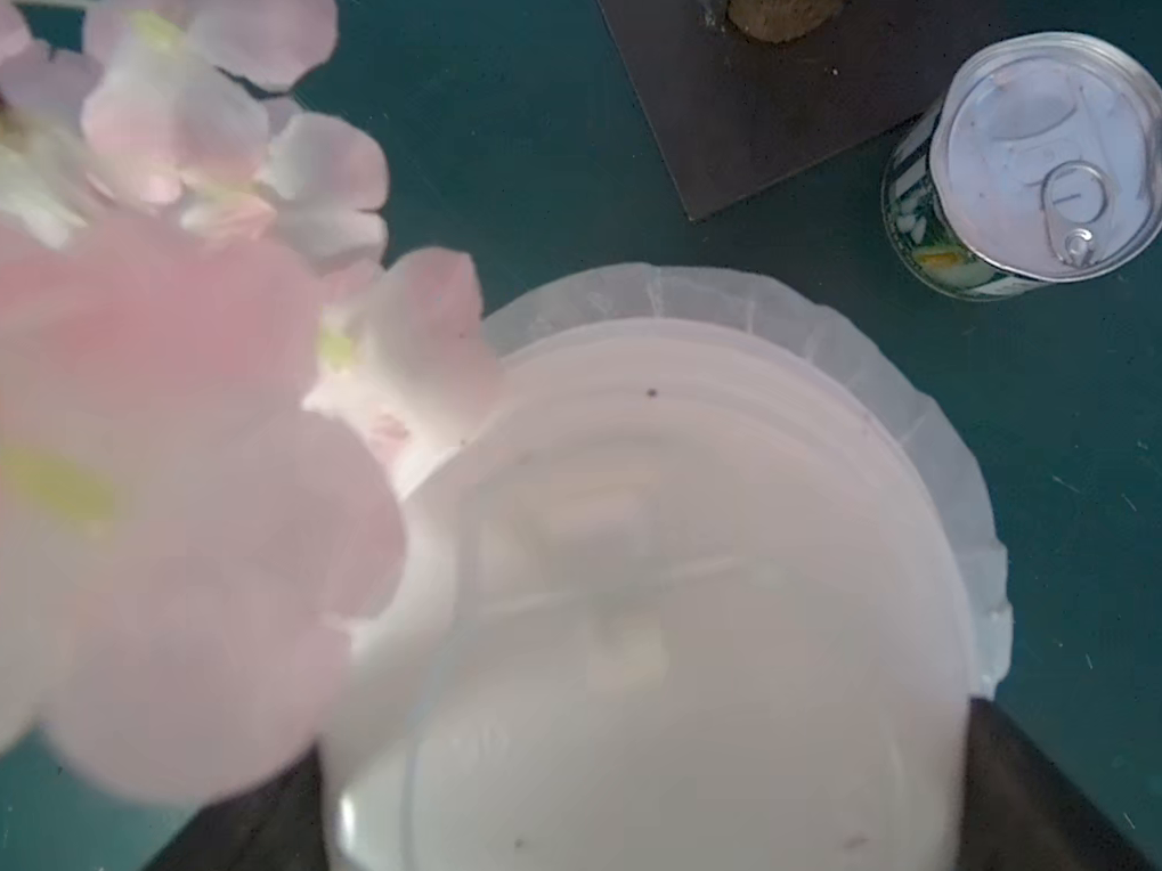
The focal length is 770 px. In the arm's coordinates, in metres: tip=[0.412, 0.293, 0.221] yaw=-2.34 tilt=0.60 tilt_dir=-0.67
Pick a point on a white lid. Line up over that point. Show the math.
White lid: at (642, 747)
Spot straight below the gripper: (624, 779)
Error right in the image ≈ 0.003 m
Error up in the image ≈ 0.007 m
Image right, in the arm's axes = (cos(yaw), sin(yaw)) = (cos(-2.34), sin(-2.34)) = (-0.696, -0.718)
Image up, in the arm's axes = (-sin(yaw), cos(yaw)) = (0.718, -0.696)
Move = error right × image right + error up × image up = 0.003 × (-0.696, -0.718) + 0.007 × (0.718, -0.696) = (0.003, -0.007) m
Target = tip + move = (0.412, 0.293) + (0.003, -0.007) = (0.415, 0.286) m
Distance to move = √(0.003² + (-0.007)²) = 0.008 m
Lined up already (within 0.02 m)? 0.008 < 0.02, so yes
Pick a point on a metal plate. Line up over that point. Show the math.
Metal plate: at (756, 111)
Spot straight below the gripper: (624, 779)
Error right in the image ≈ 0.040 m
Error up in the image ≈ 0.166 m
Image right, in the arm's axes = (cos(yaw), sin(yaw)) = (cos(-2.34), sin(-2.34)) = (-0.696, -0.718)
Image up, in the arm's axes = (-sin(yaw), cos(yaw)) = (0.718, -0.696)
Move = error right × image right + error up × image up = 0.040 × (-0.696, -0.718) + 0.166 × (0.718, -0.696) = (0.091, -0.144) m
Target = tip + move = (0.412, 0.293) + (0.091, -0.144) = (0.503, 0.149) m
Distance to move = √(0.091² + (-0.144)²) = 0.170 m
Lined up already (within 0.02 m)? 0.170 ≥ 0.02, so no
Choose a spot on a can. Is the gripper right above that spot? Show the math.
Can: at (1030, 172)
Spot straight below the gripper: (624, 779)
Error right in the image ≈ 0.119 m
Error up in the image ≈ 0.120 m
Image right, in the arm's axes = (cos(yaw), sin(yaw)) = (cos(-2.34), sin(-2.34)) = (-0.696, -0.718)
Image up, in the arm's axes = (-sin(yaw), cos(yaw)) = (0.718, -0.696)
Move = error right × image right + error up × image up = 0.119 × (-0.696, -0.718) + 0.120 × (0.718, -0.696) = (0.003, -0.169) m
Target = tip + move = (0.412, 0.293) + (0.003, -0.169) = (0.415, 0.124) m
Distance to move = √(0.003² + (-0.169)²) = 0.169 m
Lined up (within 0.02 m)? 0.169 ≥ 0.02, so no
